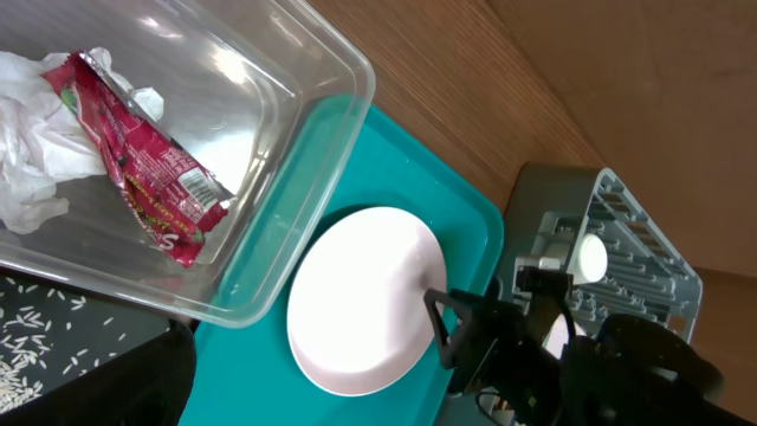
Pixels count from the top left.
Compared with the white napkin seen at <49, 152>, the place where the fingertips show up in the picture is lower.
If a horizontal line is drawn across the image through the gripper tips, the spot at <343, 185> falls above it.
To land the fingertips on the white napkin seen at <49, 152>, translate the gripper 0.186 metres to the left, 0.009 metres up and 0.137 metres forward.
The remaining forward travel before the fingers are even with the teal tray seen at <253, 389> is 0.160 metres.
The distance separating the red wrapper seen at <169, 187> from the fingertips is 0.225 metres.
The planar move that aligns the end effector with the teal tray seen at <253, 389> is 0.110 metres to the left and 0.211 metres down.
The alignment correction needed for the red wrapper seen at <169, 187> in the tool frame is 0.143 metres to the left and 0.026 metres down.
